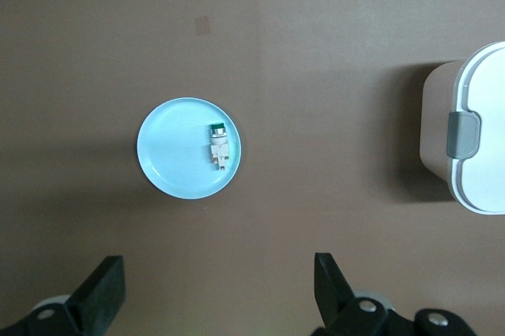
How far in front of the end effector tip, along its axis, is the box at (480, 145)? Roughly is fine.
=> 27 cm
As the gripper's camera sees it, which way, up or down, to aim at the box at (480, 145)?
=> up
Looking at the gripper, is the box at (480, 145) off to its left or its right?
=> right
